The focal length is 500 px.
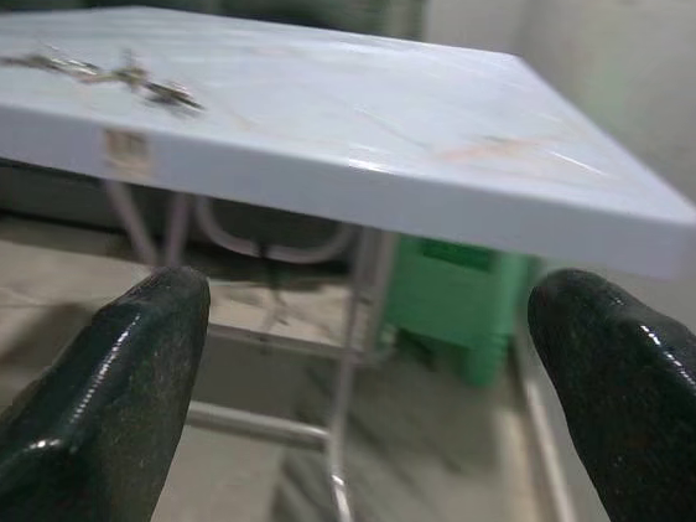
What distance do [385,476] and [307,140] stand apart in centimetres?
80.0

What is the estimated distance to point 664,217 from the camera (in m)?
0.33

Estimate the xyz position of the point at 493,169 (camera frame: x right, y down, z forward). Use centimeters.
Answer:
(10.1, -6.4, 35.6)

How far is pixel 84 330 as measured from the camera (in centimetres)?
6.9

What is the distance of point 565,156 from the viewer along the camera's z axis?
409mm

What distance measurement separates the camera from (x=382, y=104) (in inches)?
19.20

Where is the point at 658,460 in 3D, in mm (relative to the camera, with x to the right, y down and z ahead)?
(40, 26, 68)

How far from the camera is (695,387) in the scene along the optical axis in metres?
0.06

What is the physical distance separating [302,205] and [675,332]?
0.28 m

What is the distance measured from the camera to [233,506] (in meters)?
0.89

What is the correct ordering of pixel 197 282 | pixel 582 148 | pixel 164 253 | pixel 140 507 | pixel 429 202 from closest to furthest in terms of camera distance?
pixel 140 507 → pixel 197 282 → pixel 429 202 → pixel 582 148 → pixel 164 253

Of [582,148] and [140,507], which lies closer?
[140,507]

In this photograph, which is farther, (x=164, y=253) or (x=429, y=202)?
(x=164, y=253)

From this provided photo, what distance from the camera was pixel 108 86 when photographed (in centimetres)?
42.6

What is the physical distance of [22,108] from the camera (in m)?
0.34

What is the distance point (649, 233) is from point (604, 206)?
0.03 metres

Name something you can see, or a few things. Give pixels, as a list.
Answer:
- green container (461, 291)

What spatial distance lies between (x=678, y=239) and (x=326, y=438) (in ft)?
2.49
